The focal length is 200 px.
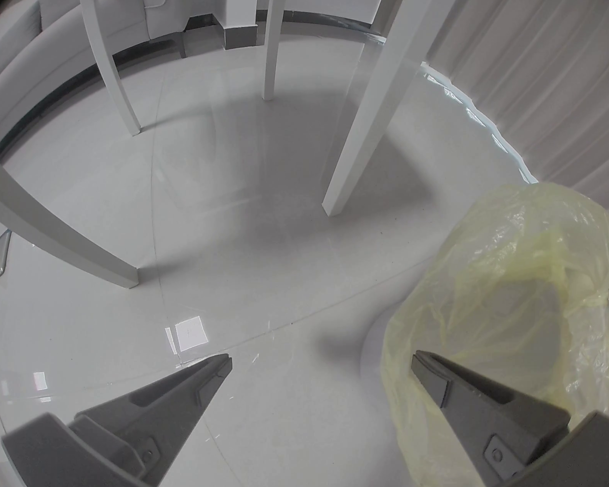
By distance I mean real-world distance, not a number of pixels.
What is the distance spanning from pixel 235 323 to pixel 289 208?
0.635 ft

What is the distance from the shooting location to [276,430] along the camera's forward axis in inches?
7.46

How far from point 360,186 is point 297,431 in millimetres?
411

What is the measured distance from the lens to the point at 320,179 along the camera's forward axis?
361mm

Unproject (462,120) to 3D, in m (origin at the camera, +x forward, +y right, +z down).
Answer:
(0.687, 0.726, -0.598)

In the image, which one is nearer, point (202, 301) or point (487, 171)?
point (202, 301)

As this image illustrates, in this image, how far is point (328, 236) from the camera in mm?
313

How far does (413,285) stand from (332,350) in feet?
0.57

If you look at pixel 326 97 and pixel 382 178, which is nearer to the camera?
pixel 382 178

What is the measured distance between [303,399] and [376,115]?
1.092ft

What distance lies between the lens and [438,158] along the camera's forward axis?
471mm

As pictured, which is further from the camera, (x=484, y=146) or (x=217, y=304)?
(x=484, y=146)

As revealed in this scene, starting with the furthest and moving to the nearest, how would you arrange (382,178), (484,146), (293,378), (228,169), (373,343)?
(484,146), (382,178), (228,169), (373,343), (293,378)

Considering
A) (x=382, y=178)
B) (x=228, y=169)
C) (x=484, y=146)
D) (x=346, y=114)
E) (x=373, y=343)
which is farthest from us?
(x=484, y=146)

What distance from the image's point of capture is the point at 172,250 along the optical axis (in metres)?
0.27

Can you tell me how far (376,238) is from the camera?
326 mm

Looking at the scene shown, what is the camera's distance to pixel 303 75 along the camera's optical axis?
0.55 meters

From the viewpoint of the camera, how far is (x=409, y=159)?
0.44m

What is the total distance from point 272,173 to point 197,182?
0.441ft

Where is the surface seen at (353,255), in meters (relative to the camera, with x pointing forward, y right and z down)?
(0.307, 0.076, 0.018)

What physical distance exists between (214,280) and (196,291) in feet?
0.10

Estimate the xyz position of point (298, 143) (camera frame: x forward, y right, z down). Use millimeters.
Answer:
(394, -13, -209)

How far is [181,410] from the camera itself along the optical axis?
50 millimetres
